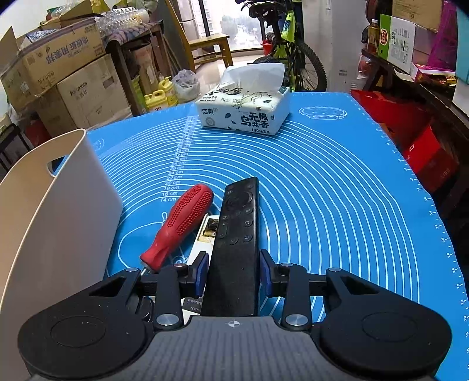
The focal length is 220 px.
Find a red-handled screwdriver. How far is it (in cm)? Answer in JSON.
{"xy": [179, 226], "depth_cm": 20.2}
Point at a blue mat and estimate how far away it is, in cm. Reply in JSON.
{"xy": [337, 188], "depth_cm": 23.4}
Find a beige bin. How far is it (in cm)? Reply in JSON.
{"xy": [59, 217], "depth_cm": 13.5}
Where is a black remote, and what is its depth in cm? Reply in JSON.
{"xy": [237, 234], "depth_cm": 15.5}
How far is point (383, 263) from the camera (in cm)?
16.8
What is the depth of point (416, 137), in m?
0.624
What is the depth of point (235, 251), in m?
0.143
